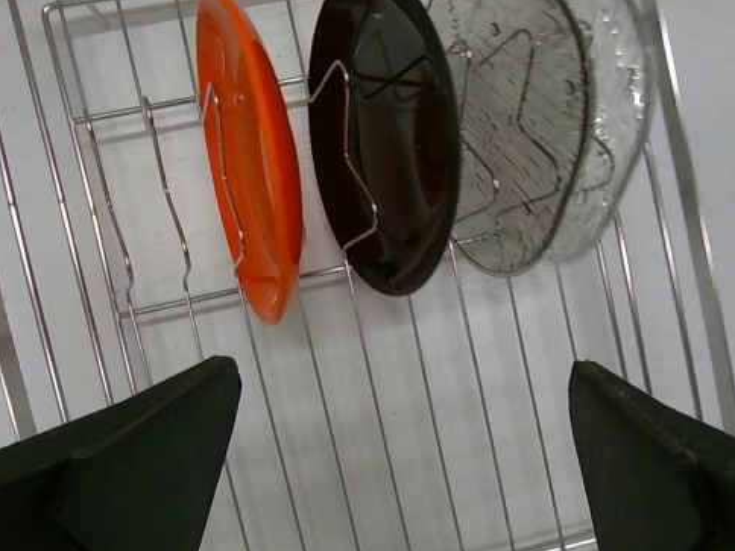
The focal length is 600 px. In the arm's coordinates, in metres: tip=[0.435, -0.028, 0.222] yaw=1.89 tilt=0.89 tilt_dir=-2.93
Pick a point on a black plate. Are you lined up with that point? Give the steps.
Black plate: at (374, 28)
Going straight down, the gripper lands at: (370, 332)
Gap right in the picture ~ -0.002 m
Gap up in the picture ~ 0.135 m
Picture right, in the arm's axes = (cos(yaw), sin(yaw)) = (cos(1.89), sin(1.89)) = (-0.314, 0.949)
Picture up, in the arm's axes = (-sin(yaw), cos(yaw)) = (-0.949, -0.314)
Move = gap right * picture right + gap up * picture up = -0.002 * (-0.314, 0.949) + 0.135 * (-0.949, -0.314) = (-0.127, -0.044) m
New position = tip + move = (0.435, -0.028) + (-0.127, -0.044) = (0.308, -0.072) m
Length of the move = sqrt((-0.127)**2 + (-0.044)**2) = 0.134 m
Lined up (within 0.02 m)? 0.134 >= 0.02, so no
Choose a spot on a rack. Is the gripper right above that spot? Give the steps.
Rack: at (400, 460)
Going straight down, the gripper lands at: (370, 332)
Gap right in the picture ~ 0.018 m
Gap up in the picture ~ -0.079 m
Picture right, in the arm's axes = (cos(yaw), sin(yaw)) = (cos(1.89), sin(1.89)) = (-0.314, 0.949)
Picture up, in the arm's axes = (-sin(yaw), cos(yaw)) = (-0.949, -0.314)
Move = gap right * picture right + gap up * picture up = 0.018 * (-0.314, 0.949) + (-0.079) * (-0.949, -0.314) = (0.069, 0.042) m
New position = tip + move = (0.435, -0.028) + (0.069, 0.042) = (0.504, 0.014) m
Length of the move = sqrt(0.069**2 + 0.042**2) = 0.081 m
Lined up (within 0.02 m)? 0.081 >= 0.02, so no
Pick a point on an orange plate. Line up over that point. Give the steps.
Orange plate: at (231, 58)
Going straight down, the gripper lands at: (370, 332)
Gap right in the picture ~ -0.059 m
Gap up in the picture ~ 0.115 m
Picture right, in the arm's axes = (cos(yaw), sin(yaw)) = (cos(1.89), sin(1.89)) = (-0.314, 0.949)
Picture up, in the arm's axes = (-sin(yaw), cos(yaw)) = (-0.949, -0.314)
Move = gap right * picture right + gap up * picture up = -0.059 * (-0.314, 0.949) + 0.115 * (-0.949, -0.314) = (-0.091, -0.092) m
New position = tip + move = (0.435, -0.028) + (-0.091, -0.092) = (0.344, -0.120) m
Length of the move = sqrt((-0.091)**2 + (-0.092)**2) = 0.129 m
Lined up to begin with (within 0.02 m)? 0.129 >= 0.02, so no
